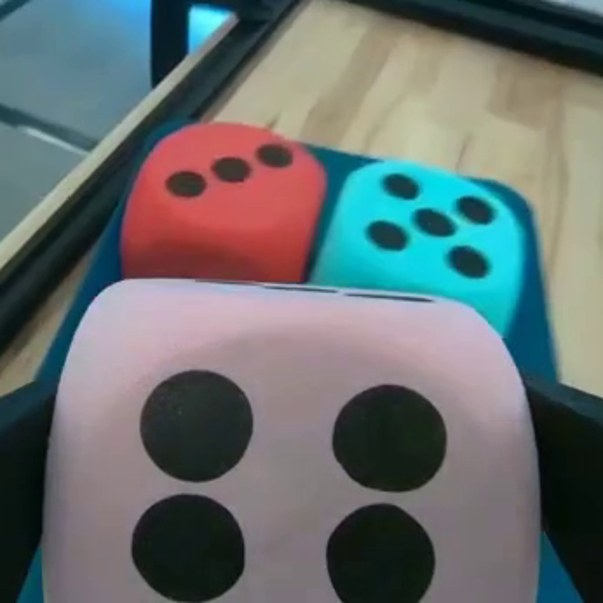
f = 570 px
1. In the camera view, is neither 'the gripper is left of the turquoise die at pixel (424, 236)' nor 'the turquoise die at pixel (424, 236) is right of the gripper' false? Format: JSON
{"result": "yes"}
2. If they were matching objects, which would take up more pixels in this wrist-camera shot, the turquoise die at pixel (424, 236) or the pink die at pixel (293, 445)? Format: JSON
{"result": "the pink die"}
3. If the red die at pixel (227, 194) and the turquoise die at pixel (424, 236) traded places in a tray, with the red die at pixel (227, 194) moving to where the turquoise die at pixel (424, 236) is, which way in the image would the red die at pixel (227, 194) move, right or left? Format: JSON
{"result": "right"}
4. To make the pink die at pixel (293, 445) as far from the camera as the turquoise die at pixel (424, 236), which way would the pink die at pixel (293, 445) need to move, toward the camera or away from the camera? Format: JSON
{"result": "away from the camera"}
